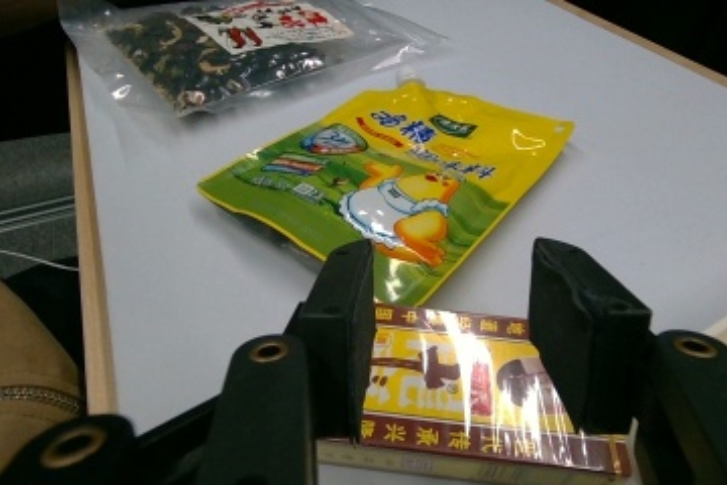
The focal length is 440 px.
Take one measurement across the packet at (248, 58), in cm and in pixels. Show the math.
True size: about 27.4 cm
Endpoints: (83, 58), (406, 58)
Size in pixels = 406 - 83 = 323 px
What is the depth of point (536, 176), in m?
0.27
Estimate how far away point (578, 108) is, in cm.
35.9
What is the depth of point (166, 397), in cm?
17.5
